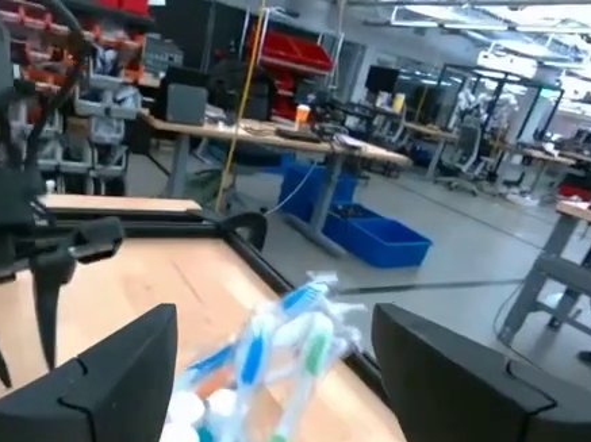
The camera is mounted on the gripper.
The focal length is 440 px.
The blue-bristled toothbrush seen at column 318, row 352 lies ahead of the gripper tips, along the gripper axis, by 8.9 cm.
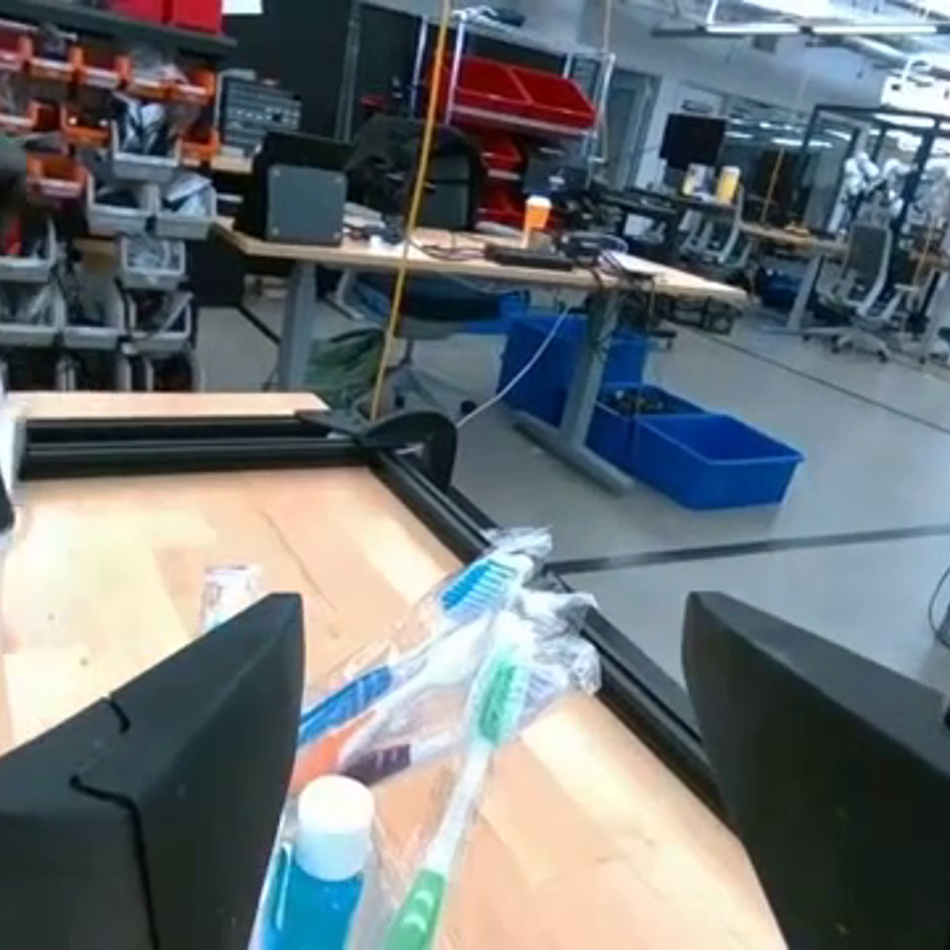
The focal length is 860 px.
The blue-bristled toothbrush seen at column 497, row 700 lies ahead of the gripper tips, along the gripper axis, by 7.8 cm.
